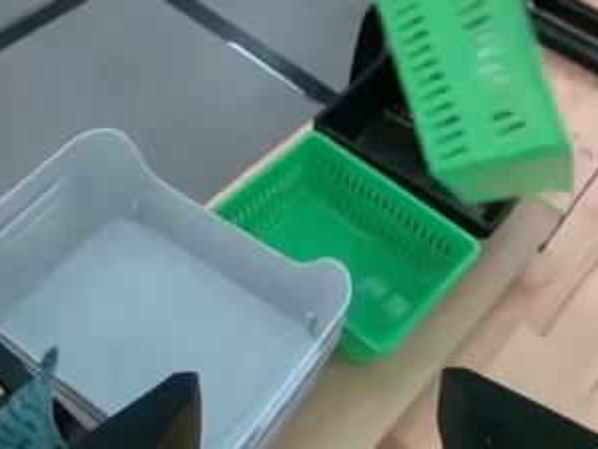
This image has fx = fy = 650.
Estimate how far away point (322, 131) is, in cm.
48.9
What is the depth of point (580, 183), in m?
0.624
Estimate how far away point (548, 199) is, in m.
0.607
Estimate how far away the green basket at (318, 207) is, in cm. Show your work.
True size ~ 16.0 cm
Edge pixels: (275, 161), (425, 311)
Size in pixels = sqrt((425 - 275)**2 + (311 - 161)**2) = 212 px
Depth = focal length * true size / size in pixels = 650 * 16.0 / 212 = 49.1 cm
